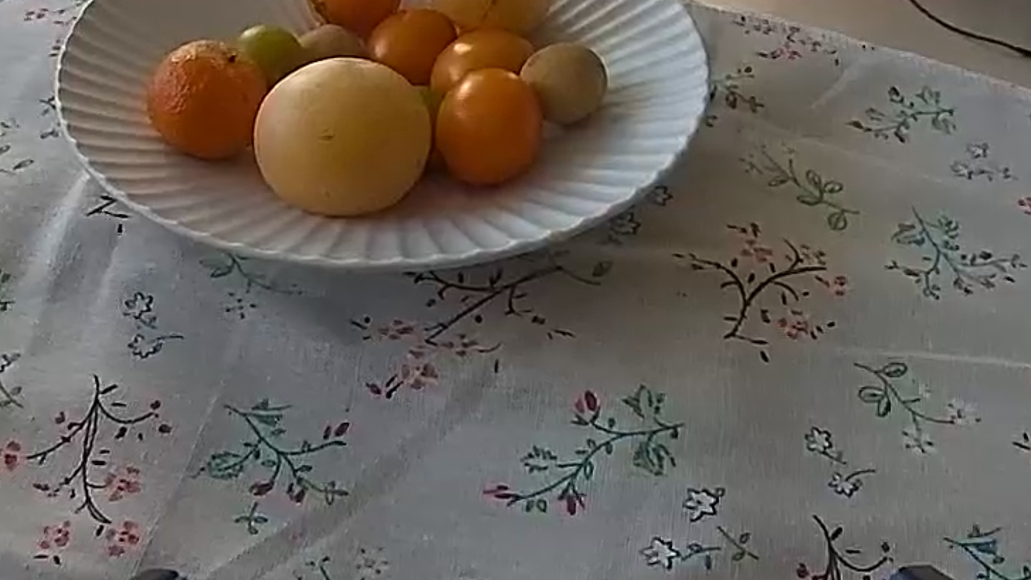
### Ignore everything else; how wide is one of the fruits in metres?
0.050 m

### Please identify which of the white bowl and the fruits is nearest the camera.
The fruits

